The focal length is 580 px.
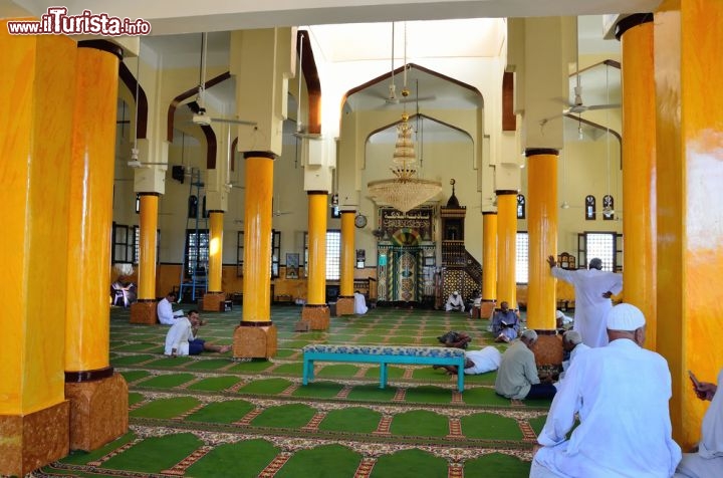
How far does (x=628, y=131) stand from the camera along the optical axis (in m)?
3.19

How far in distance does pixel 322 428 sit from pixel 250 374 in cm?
210

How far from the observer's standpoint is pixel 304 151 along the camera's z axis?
9977mm

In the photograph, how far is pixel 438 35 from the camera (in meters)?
10.2

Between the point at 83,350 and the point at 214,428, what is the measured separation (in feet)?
3.30

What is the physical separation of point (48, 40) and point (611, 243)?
15.0 m

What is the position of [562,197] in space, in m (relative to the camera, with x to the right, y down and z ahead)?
(5.36, -1.11, 15.37)

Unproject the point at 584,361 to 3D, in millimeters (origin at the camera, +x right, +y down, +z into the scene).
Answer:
(798, 436, 2062)

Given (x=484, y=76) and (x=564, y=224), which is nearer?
(x=484, y=76)

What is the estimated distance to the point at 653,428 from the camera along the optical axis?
6.54ft

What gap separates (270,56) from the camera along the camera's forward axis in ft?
22.4

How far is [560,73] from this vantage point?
615 cm

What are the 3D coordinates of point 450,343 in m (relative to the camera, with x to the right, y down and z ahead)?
(1.13, 1.33, 7.33)

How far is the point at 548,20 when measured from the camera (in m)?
6.12

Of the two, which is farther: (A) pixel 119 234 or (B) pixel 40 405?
(A) pixel 119 234

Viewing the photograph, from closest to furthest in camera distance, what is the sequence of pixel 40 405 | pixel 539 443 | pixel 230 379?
pixel 539 443 < pixel 40 405 < pixel 230 379

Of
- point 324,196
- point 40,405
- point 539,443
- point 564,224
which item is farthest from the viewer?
point 564,224

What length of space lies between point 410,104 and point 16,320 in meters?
11.2

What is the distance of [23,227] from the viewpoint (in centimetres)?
297

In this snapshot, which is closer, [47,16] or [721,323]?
[721,323]

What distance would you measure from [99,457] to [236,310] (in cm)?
1043

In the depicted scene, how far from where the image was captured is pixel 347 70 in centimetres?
1062

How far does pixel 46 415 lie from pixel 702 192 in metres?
3.33
